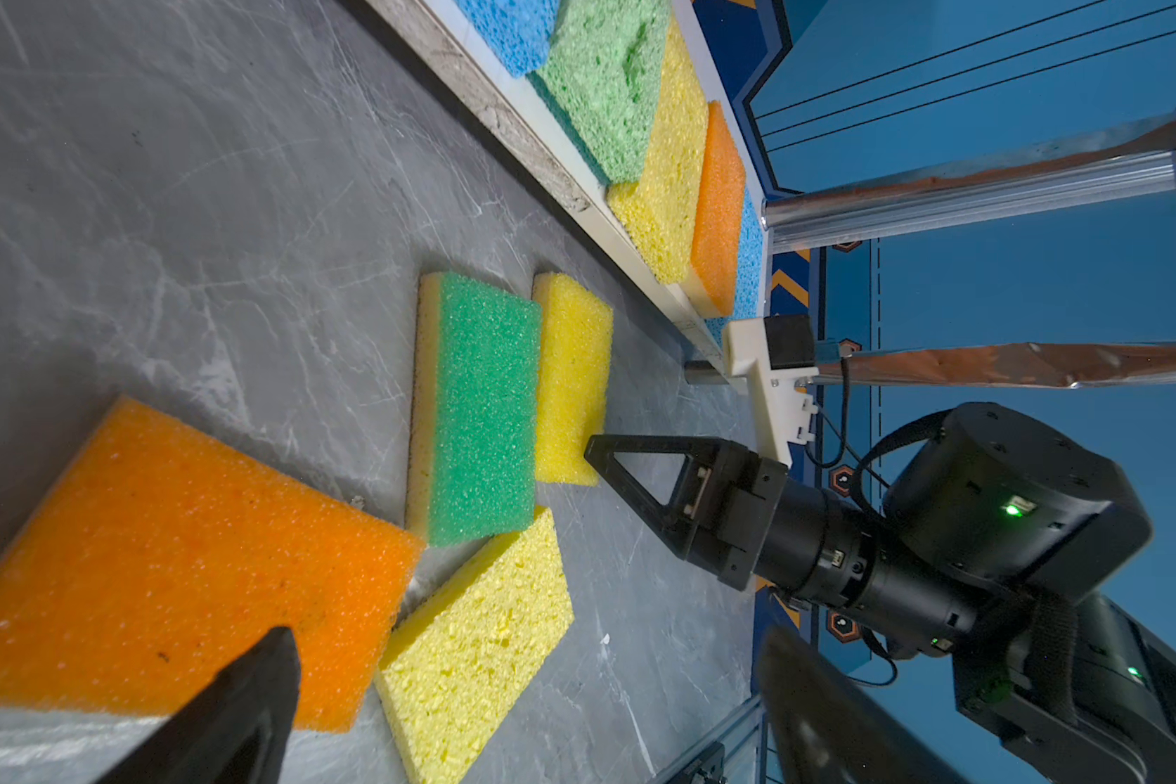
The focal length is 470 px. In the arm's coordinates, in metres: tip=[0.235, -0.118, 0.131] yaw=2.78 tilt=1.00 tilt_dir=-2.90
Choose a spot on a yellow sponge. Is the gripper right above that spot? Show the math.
Yellow sponge: pixel (466, 652)
Where the gripper would land: (285, 558)
Gap right in the picture: about 0.087 m
Gap up in the picture: about -0.064 m
Picture right, in the arm's axes = (cos(yaw), sin(yaw)) = (cos(2.78), sin(2.78)) = (-0.935, 0.354)
Picture up, in the arm's axes = (-sin(yaw), cos(yaw)) = (-0.354, -0.935)
Move = gap right * picture right + gap up * picture up = 0.087 * (-0.935, 0.354) + (-0.064) * (-0.354, -0.935) = (-0.059, 0.091) m
New position = tip + move = (0.235, -0.118) + (-0.059, 0.091) = (0.176, -0.027) m
Distance to move = sqrt((-0.059)^2 + 0.091^2) = 0.108 m
Lined up (within 0.02 m)? 0.108 >= 0.02, so no
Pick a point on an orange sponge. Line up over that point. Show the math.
Orange sponge: pixel (710, 287)
Where the gripper would land: (285, 558)
Gap right in the picture: about 0.234 m
Gap up in the picture: about 0.115 m
Picture right, in the arm's axes = (cos(yaw), sin(yaw)) = (cos(2.78), sin(2.78)) = (-0.935, 0.354)
Picture up, in the arm's axes = (-sin(yaw), cos(yaw)) = (-0.354, -0.935)
Move = gap right * picture right + gap up * picture up = 0.234 * (-0.935, 0.354) + 0.115 * (-0.354, -0.935) = (-0.260, -0.025) m
New position = tip + move = (0.235, -0.118) + (-0.260, -0.025) = (-0.025, -0.143) m
Distance to move = sqrt((-0.260)^2 + (-0.025)^2) = 0.261 m
Lined up to begin with (within 0.02 m)? 0.261 >= 0.02, so no
